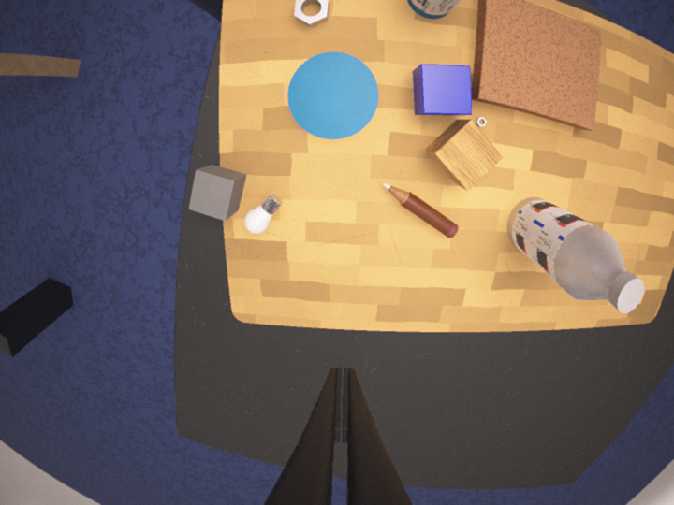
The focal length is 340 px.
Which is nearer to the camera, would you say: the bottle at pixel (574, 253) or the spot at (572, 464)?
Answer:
the bottle at pixel (574, 253)
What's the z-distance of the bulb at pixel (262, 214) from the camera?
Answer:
roughly 353mm
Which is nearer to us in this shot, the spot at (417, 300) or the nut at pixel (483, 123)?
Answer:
the nut at pixel (483, 123)
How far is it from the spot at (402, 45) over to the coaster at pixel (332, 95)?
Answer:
roughly 91mm
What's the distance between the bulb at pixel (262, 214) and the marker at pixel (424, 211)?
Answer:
roughly 169mm
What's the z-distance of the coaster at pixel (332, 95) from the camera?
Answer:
roughly 323mm
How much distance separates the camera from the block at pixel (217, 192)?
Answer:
roughly 326mm
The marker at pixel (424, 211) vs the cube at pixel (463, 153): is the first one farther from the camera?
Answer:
yes
